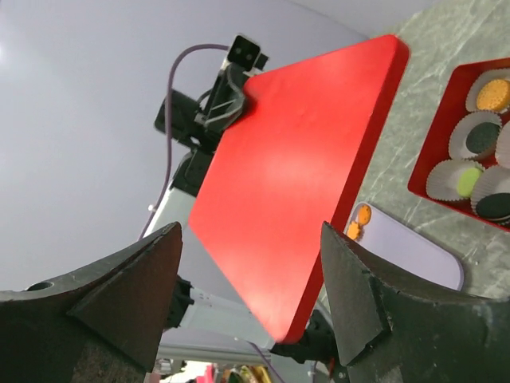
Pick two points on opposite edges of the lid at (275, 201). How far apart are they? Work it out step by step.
Physical span ≈ 19.3 cm
Edges: (239, 293), (335, 51)
Span in pixels = √((335 − 239)² + (293 − 51)²) = 260 px
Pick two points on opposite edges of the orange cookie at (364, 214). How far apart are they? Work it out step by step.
Physical span ≈ 4.4 cm
Edges: (364, 204), (364, 224)
Span in pixels = 224 − 204 = 20 px
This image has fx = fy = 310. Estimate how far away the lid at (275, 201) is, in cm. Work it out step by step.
Depth = focal length × physical span / span in pixels = 310 × 19.3 / 260 = 23.0 cm
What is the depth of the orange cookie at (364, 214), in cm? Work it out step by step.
Depth = focal length × physical span / span in pixels = 310 × 4.4 / 20 = 68.2 cm
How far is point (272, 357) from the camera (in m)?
0.914
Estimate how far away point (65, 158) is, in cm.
76.4
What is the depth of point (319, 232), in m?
0.182
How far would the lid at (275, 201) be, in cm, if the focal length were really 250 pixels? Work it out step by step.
Depth = focal length × physical span / span in pixels = 250 × 19.3 / 260 = 18.6 cm
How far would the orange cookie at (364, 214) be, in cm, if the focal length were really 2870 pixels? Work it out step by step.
Depth = focal length × physical span / span in pixels = 2870 × 4.4 / 20 = 631.4 cm
